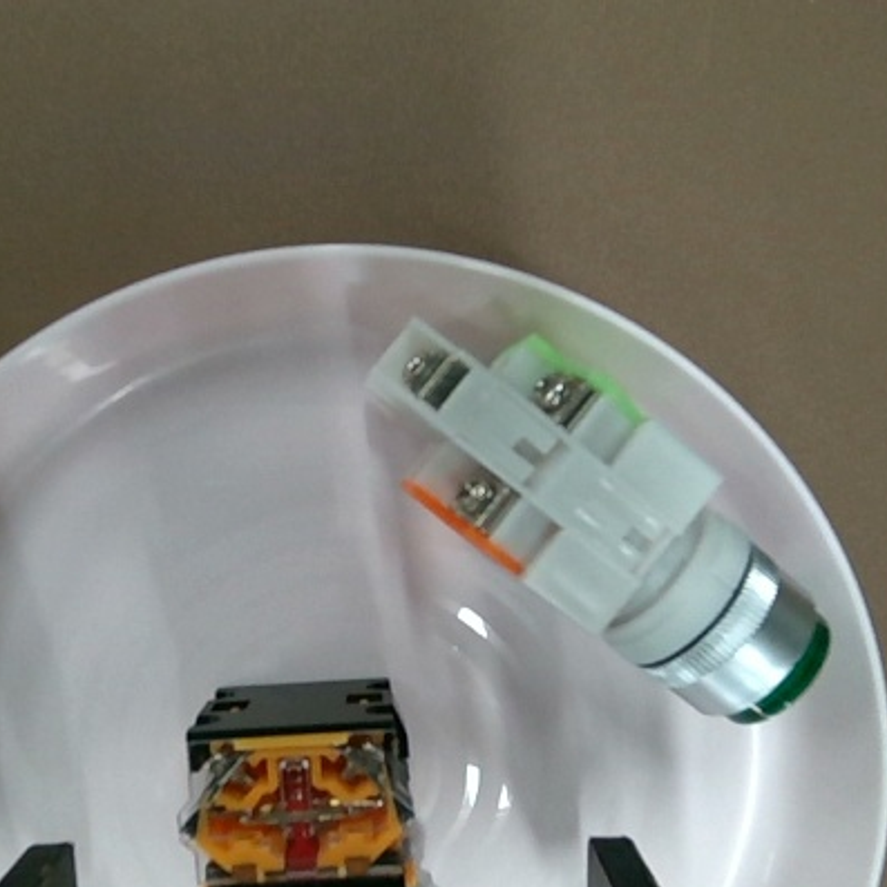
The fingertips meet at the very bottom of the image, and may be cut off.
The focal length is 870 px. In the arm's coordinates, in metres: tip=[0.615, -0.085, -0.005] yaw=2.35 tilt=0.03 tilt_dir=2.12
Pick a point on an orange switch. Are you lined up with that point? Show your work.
Orange switch: pixel (302, 841)
Spot straight below the gripper: (332, 854)
Error right in the picture ≈ -0.004 m
Error up in the picture ≈ 0.018 m
Picture right, in the arm's axes = (cos(yaw), sin(yaw)) = (cos(2.35), sin(2.35)) = (-0.703, 0.711)
Picture up, in the arm's axes = (-sin(yaw), cos(yaw)) = (-0.711, -0.703)
Move = error right · picture right + error up · picture up = -0.004 · (-0.703, 0.711) + 0.018 · (-0.711, -0.703) = (-0.010, -0.015) m
Goal = tip + move = (0.615, -0.085) + (-0.010, -0.015) = (0.605, -0.100) m
Distance to move = √((-0.010)² + (-0.015)²) = 0.018 m
Lined up (within 0.02 m)? 0.018 < 0.02, so yes
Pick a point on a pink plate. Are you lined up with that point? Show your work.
Pink plate: pixel (72, 606)
Spot straight below the gripper: (332, 854)
Error right in the picture ≈ -0.046 m
Error up in the picture ≈ 0.049 m
Picture right, in the arm's axes = (cos(yaw), sin(yaw)) = (cos(2.35), sin(2.35)) = (-0.703, 0.711)
Picture up, in the arm's axes = (-sin(yaw), cos(yaw)) = (-0.711, -0.703)
Move = error right · picture right + error up · picture up = -0.046 · (-0.703, 0.711) + 0.049 · (-0.711, -0.703) = (-0.003, -0.067) m
Goal = tip + move = (0.615, -0.085) + (-0.003, -0.067) = (0.612, -0.152) m
Distance to move = √((-0.003)² + (-0.067)²) = 0.067 m
Lined up (within 0.02 m)? 0.067 ≥ 0.02, so no
